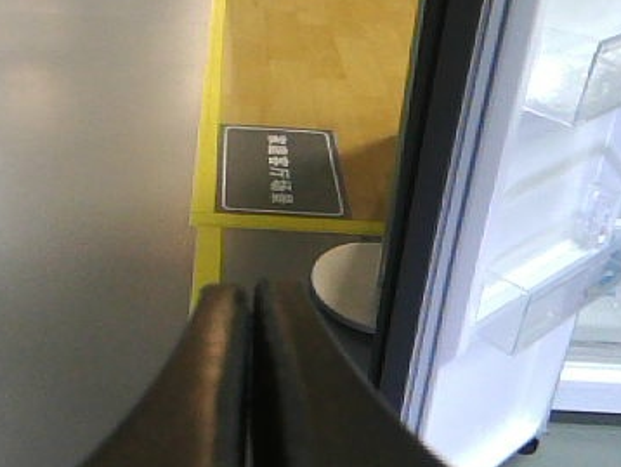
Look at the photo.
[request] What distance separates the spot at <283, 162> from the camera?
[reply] It's about 2.11 m away.
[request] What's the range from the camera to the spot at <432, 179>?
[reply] Roughly 0.87 m from the viewpoint.
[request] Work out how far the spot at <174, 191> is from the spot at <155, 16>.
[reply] Close to 1.23 m.
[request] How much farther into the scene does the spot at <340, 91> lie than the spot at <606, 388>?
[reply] 1.09 m behind.
